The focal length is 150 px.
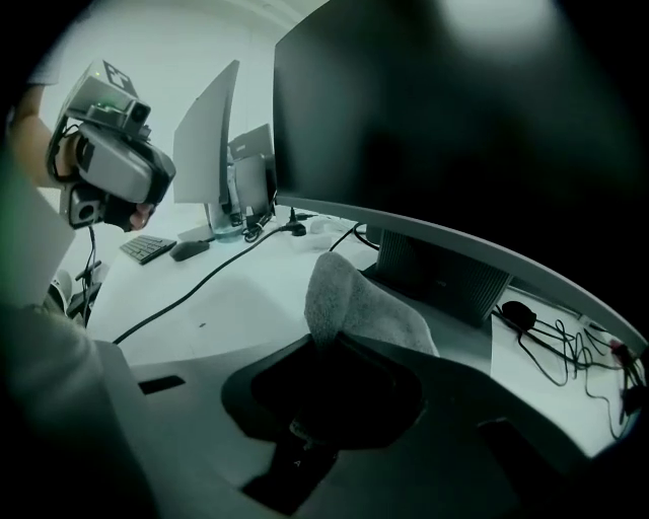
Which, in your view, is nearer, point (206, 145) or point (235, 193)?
point (206, 145)

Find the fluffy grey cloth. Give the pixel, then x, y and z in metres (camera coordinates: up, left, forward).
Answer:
[349, 299], at (-0.030, -0.018, 0.113)

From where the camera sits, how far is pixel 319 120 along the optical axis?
0.145 m

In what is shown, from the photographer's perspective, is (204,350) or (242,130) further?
(242,130)

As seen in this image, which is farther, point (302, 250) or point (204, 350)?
point (302, 250)

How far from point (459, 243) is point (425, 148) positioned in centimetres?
7.8

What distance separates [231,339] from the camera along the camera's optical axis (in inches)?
5.78

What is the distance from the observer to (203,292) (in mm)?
212

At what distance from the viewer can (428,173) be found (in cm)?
9.7

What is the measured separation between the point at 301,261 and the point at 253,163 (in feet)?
1.484

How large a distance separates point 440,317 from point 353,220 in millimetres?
166

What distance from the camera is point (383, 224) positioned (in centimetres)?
14.0

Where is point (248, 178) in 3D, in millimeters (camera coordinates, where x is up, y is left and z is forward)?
(315, 300, 524)

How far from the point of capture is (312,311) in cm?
10.3

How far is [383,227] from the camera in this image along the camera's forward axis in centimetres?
14.1

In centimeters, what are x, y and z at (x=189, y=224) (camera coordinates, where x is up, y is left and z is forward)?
(16.7, 65.3, 58.2)

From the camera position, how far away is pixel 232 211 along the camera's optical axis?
355 millimetres

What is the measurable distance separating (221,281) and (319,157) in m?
0.252
